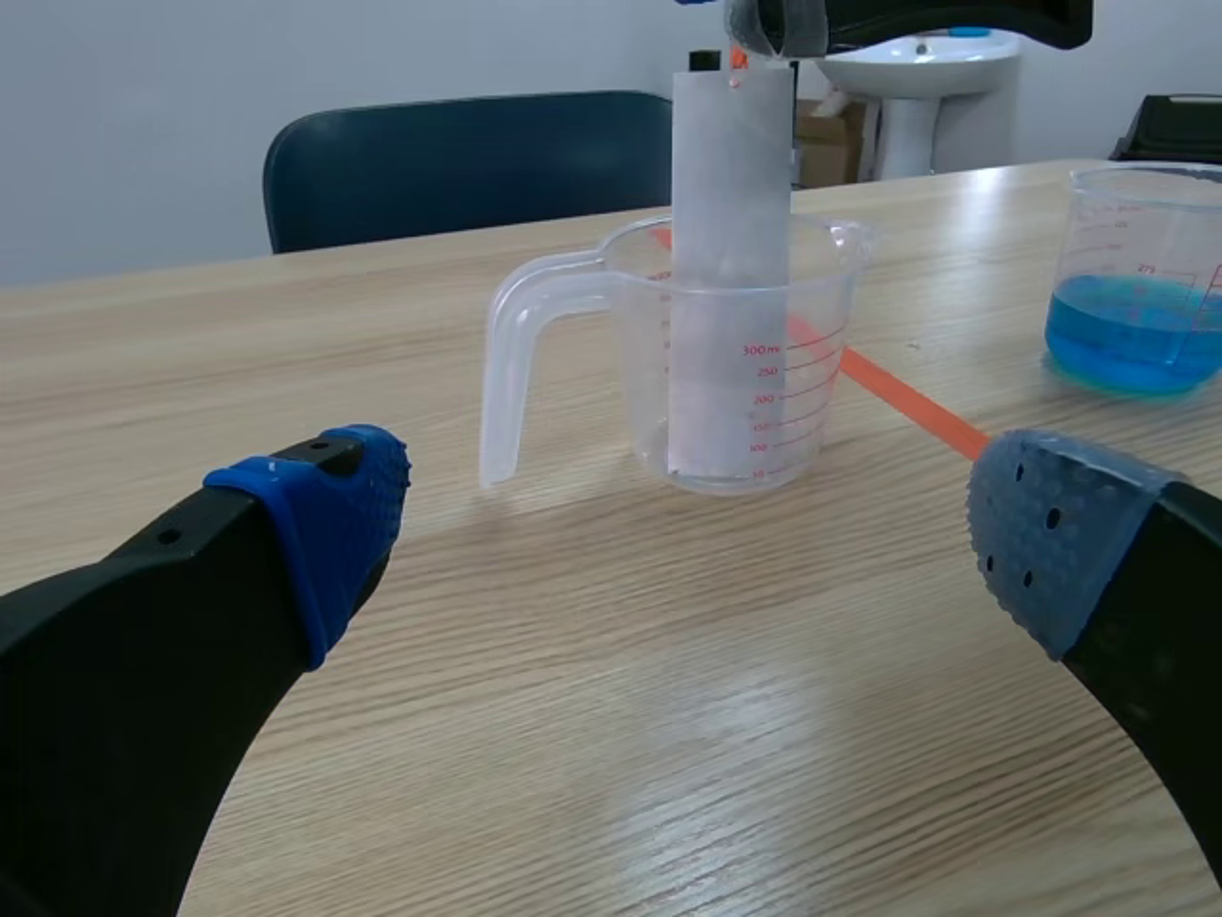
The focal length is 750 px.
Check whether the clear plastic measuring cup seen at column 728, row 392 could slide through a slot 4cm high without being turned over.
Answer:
no
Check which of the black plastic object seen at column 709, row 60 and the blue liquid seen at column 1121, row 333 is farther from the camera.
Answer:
the black plastic object
